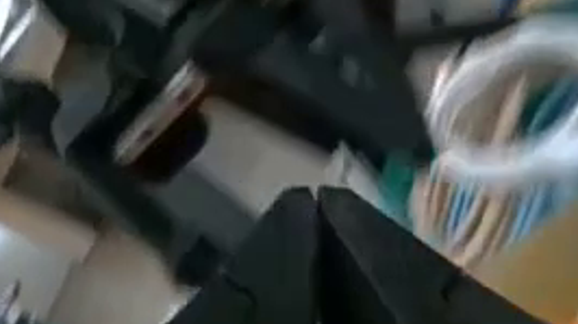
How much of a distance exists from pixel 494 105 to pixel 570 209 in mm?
119

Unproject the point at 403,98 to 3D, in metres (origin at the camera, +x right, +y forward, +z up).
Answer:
(0.032, 0.200, 0.018)

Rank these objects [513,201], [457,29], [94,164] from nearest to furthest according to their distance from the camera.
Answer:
[94,164]
[513,201]
[457,29]

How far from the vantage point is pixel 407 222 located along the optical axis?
0.603m

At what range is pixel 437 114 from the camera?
0.521 metres

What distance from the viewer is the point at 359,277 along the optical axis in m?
0.079

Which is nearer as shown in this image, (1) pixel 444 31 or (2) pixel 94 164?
(2) pixel 94 164

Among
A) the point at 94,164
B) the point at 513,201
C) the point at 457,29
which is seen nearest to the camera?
the point at 94,164

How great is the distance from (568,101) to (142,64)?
13.49 inches

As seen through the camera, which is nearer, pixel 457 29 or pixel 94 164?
pixel 94 164

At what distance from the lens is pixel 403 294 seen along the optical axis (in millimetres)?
71

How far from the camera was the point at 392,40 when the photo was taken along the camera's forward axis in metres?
0.211

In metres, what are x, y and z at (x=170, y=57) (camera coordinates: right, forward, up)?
(-0.040, 0.233, 0.035)

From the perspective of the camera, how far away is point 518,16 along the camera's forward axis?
1.819ft

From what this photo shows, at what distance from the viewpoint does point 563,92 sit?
49.1 centimetres

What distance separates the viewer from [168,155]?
263mm

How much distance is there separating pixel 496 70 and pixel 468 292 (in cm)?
47.7

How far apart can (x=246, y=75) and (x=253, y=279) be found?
0.151 metres

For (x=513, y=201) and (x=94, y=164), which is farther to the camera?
(x=513, y=201)

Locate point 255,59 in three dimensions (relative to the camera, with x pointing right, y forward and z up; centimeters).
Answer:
(-1.1, 21.5, 3.2)

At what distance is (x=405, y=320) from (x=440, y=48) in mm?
565

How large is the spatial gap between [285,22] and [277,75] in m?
0.018

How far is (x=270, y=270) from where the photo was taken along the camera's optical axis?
0.249ft
